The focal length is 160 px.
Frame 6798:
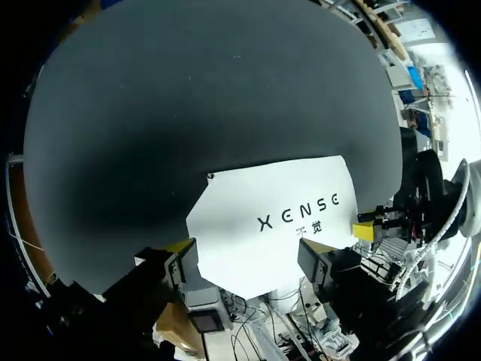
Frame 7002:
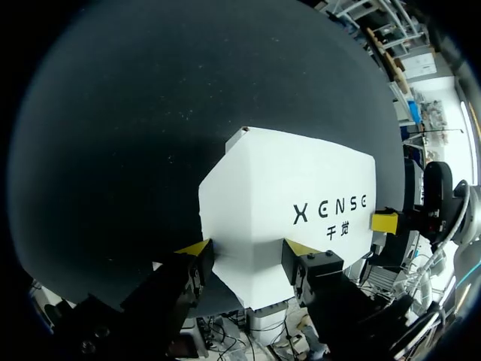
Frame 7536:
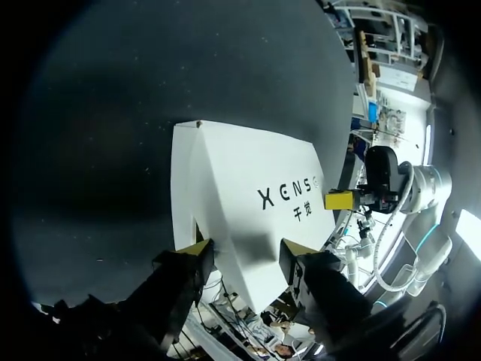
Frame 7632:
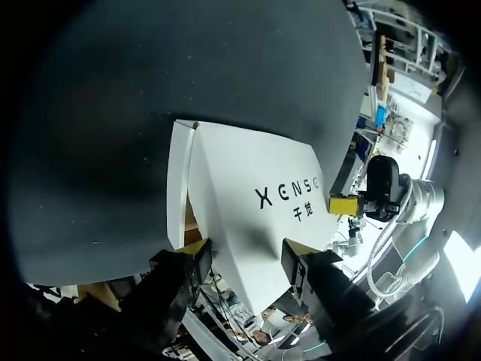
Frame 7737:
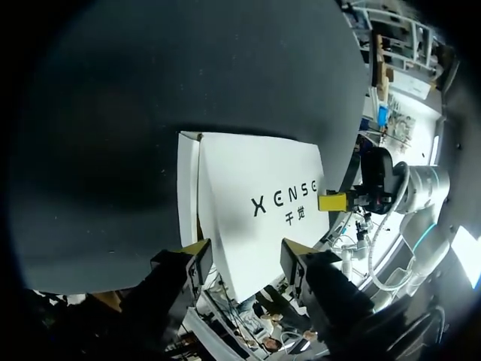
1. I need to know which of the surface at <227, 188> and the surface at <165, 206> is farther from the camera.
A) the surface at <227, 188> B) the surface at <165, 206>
B
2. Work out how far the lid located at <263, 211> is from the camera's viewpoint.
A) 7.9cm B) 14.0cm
B
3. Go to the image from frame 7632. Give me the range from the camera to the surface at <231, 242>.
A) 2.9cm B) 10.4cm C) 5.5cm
B
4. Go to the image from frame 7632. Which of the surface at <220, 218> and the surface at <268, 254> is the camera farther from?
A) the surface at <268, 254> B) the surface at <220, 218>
A
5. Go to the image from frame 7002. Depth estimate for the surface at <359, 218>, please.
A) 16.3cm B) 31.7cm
A
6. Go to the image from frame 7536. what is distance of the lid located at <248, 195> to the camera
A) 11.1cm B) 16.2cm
A
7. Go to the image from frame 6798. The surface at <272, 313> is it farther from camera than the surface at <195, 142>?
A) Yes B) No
A
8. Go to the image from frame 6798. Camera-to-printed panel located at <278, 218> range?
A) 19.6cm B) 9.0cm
A
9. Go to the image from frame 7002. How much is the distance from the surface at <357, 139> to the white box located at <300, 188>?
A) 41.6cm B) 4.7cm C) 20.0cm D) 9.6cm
C
